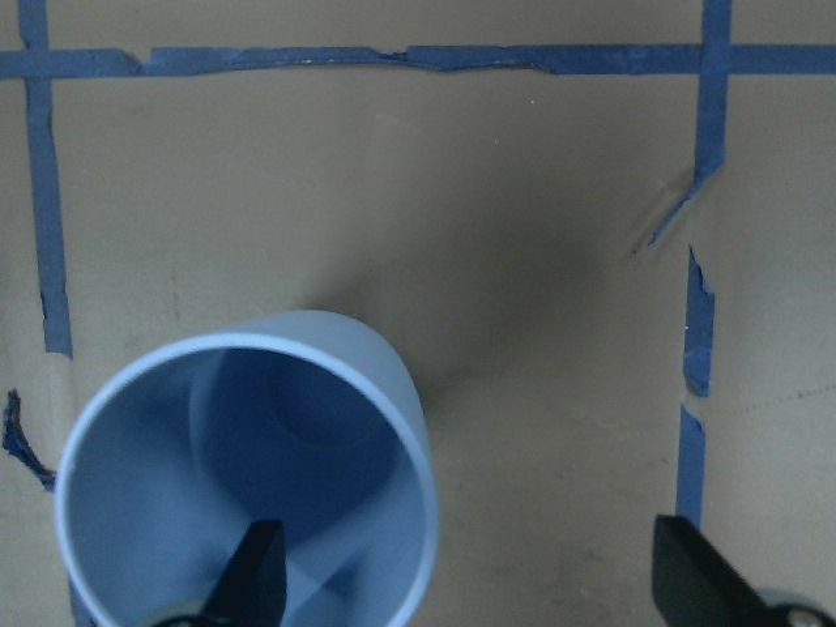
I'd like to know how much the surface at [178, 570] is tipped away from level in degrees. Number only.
85
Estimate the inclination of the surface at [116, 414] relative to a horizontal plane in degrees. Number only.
88
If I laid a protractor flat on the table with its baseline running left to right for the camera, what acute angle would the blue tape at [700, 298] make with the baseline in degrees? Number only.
89
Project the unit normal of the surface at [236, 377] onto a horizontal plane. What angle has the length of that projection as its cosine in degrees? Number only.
11
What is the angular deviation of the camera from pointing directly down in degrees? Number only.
9
